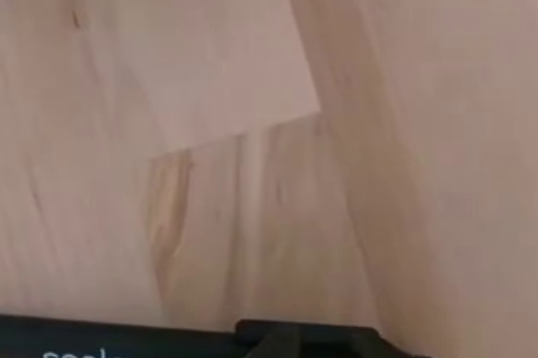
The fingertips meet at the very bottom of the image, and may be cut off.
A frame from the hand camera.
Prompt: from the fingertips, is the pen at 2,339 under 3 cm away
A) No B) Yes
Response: A) No

